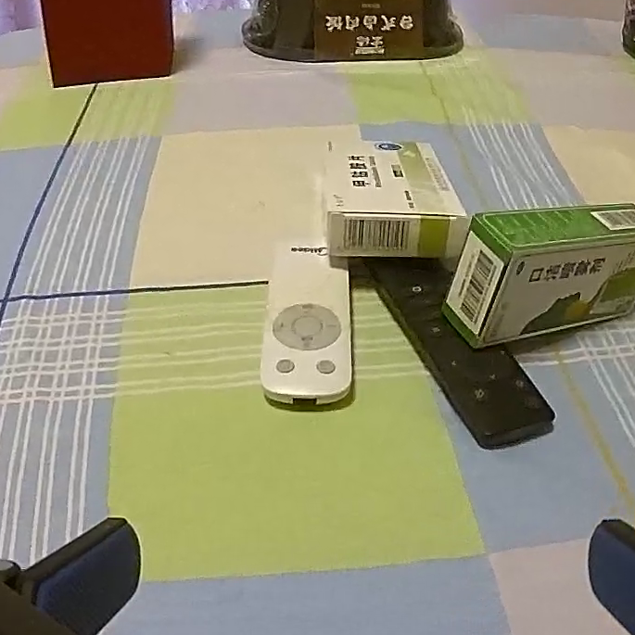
Question: When grasped by the same hand, would the white remote at (x=311, y=332) stick out further from the fingers than the black food container at (x=352, y=3)?
Answer: no

Question: Cutting the photo along a vertical line between the white remote at (x=311, y=332) and the black remote at (x=457, y=360), which half, right or left, would the white remote at (x=311, y=332) end up in?
Answer: left

Question: In a smallest-to-largest lineup, would putting the black food container at (x=352, y=3) before the white remote at (x=311, y=332) be a mistake?
Answer: yes

Question: To start with the rightmost of the two items in the image, which should the arm pick up, the black remote at (x=457, y=360) or the white remote at (x=311, y=332)?
Answer: the black remote

